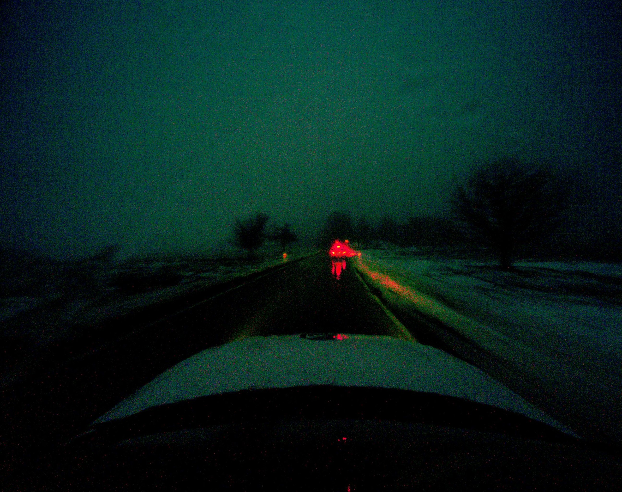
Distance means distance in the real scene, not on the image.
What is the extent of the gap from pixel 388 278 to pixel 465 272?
16.1 ft

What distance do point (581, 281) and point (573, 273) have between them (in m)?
2.18

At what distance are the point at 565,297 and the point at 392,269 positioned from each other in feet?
24.1

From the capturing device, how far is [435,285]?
8094 millimetres

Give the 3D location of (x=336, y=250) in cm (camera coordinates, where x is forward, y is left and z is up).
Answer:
(2669, -242, -66)

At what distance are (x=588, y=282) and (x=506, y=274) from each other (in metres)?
2.43

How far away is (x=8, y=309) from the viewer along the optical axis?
22.9ft

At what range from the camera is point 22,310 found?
668cm

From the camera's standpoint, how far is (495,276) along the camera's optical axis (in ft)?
33.9

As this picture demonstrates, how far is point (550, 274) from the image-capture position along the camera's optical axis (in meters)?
10.4

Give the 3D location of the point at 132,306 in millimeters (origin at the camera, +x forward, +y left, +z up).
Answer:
(5716, 4488, -1491)

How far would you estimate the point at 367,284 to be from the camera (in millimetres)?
9243

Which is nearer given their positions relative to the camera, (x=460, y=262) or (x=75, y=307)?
(x=75, y=307)

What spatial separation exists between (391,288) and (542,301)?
13.2 ft

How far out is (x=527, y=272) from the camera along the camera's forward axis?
10890 millimetres

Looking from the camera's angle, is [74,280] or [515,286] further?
[74,280]

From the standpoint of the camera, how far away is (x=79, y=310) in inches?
248

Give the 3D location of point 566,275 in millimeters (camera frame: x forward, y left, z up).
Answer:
(10049, -10836, -1299)

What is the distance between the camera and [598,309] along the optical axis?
217 inches

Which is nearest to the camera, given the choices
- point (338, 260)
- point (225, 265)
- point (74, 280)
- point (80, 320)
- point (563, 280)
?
point (80, 320)

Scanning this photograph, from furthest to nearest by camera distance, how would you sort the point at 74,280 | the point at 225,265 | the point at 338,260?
1. the point at 338,260
2. the point at 225,265
3. the point at 74,280

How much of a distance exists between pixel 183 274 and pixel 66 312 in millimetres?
10120

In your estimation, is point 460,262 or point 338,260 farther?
point 338,260
